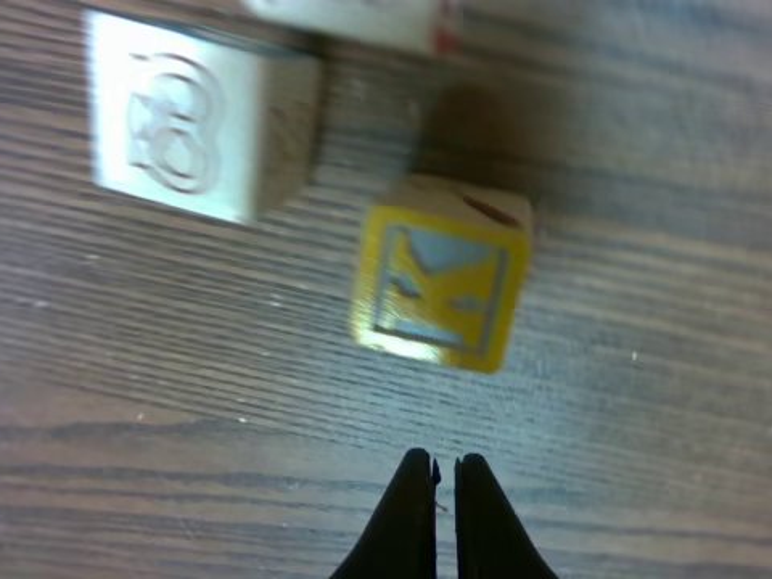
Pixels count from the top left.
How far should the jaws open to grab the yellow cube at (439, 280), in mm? 30 mm.
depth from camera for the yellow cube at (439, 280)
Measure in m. 0.096 m.
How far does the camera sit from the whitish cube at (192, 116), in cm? 8.9 cm.
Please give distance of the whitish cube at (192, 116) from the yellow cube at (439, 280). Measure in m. 0.051 m.
